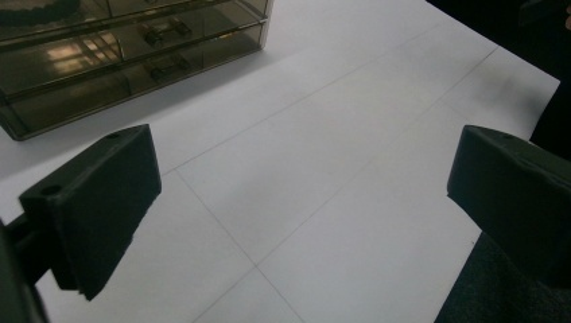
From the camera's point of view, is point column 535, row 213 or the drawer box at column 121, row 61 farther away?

the drawer box at column 121, row 61

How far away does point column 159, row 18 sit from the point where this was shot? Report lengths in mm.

about 211 mm

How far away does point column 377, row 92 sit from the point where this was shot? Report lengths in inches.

about 13.0 in

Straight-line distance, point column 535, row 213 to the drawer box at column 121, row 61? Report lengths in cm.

about 24.5 cm

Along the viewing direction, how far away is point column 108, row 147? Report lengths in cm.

about 7.1 cm

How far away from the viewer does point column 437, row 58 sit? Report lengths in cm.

about 41.3 cm

